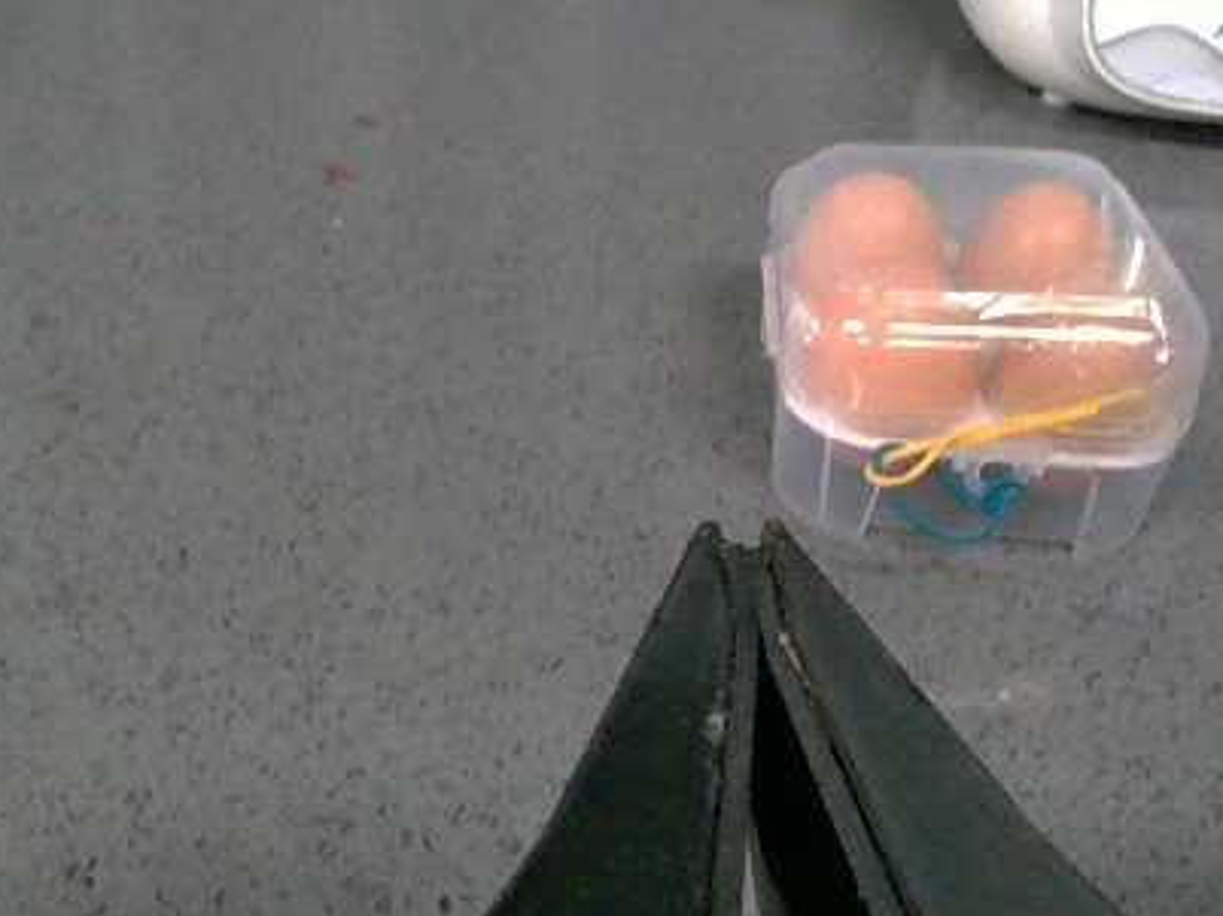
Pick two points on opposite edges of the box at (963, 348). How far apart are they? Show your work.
Real size: about 10.2 cm
Edge pixels: (765, 342), (1206, 357)
Apparent size = sqrt((1206 - 765)^2 + (357 - 342)^2) = 441 px
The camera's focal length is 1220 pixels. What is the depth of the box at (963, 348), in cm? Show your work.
Distance = focal length * real size / apparent size = 1220 * 10.2 / 441 = 28.2 cm
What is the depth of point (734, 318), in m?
0.38
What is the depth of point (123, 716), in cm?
24.1
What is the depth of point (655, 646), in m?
0.08
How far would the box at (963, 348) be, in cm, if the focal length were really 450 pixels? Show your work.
Distance = focal length * real size / apparent size = 450 * 10.2 / 441 = 10.4 cm
